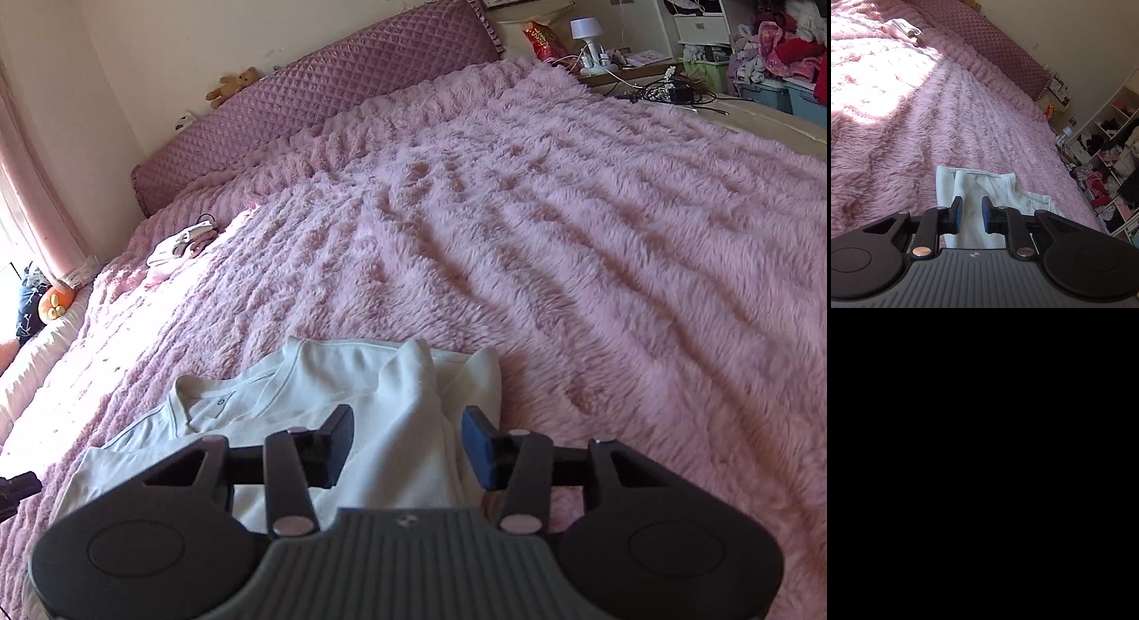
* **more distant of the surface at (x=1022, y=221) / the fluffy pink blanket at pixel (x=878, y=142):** The fluffy pink blanket at pixel (x=878, y=142).
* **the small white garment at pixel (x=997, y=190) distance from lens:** 14.3 in.
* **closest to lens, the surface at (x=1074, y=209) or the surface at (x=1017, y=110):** The surface at (x=1074, y=209).
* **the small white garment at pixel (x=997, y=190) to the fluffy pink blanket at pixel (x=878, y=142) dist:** 9.6 in.
